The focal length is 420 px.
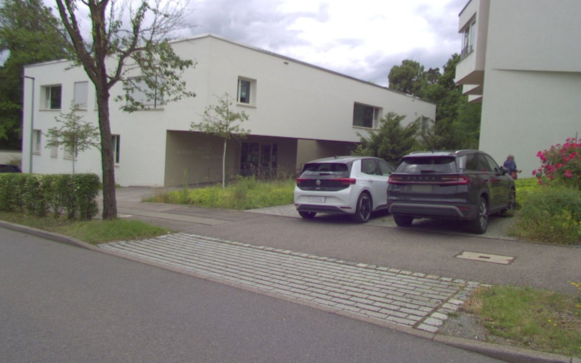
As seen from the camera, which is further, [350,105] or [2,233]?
[350,105]

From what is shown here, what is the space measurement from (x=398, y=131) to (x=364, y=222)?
37.5 feet

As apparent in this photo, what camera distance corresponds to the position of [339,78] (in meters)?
29.2

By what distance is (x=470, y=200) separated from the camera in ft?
25.0

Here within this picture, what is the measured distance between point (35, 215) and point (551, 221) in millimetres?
11929

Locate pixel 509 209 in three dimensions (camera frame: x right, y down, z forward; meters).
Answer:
(5.26, 0.64, 10.06)

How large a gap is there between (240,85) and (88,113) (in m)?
11.9

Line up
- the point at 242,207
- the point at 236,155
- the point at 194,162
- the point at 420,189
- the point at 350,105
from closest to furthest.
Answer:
the point at 420,189, the point at 242,207, the point at 194,162, the point at 236,155, the point at 350,105

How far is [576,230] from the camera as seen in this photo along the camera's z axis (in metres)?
7.31

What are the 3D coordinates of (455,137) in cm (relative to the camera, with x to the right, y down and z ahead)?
(1065, -277, 2682)

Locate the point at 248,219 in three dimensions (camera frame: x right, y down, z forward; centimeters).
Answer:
(-111, 97, 1113)

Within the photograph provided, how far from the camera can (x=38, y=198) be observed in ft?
36.1

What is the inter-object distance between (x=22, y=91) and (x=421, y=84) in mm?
49310

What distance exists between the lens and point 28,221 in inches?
430

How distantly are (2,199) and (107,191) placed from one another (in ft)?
18.2

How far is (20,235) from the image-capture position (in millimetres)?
9354

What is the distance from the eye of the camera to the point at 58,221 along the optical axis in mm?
10534

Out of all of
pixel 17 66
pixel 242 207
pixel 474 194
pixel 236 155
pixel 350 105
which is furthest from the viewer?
pixel 17 66

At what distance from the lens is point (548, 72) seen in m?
17.2

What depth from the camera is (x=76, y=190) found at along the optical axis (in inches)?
368

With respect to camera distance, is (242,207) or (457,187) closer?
(457,187)

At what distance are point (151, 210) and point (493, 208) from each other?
32.3ft

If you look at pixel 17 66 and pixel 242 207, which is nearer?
pixel 242 207
